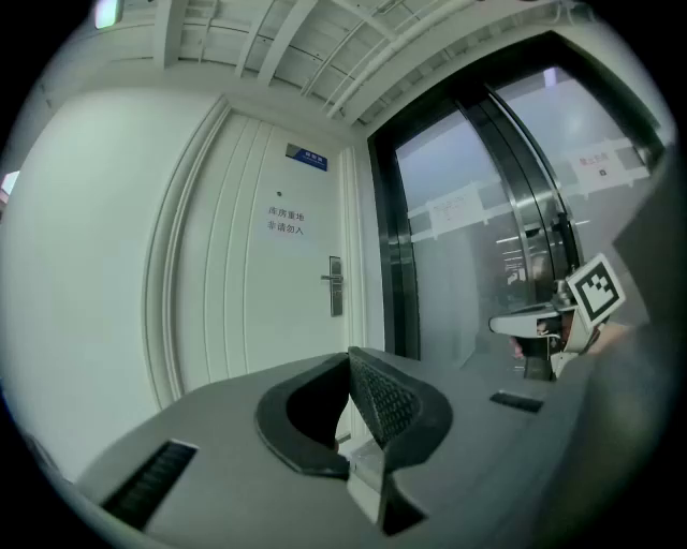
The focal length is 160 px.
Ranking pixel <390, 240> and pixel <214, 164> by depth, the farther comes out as pixel <390, 240>.
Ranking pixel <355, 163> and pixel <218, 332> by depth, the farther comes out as pixel <355, 163>.
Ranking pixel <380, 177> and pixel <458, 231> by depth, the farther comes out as pixel <380, 177>.
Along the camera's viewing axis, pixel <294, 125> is 856 mm out.
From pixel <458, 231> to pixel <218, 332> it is 1307 mm.
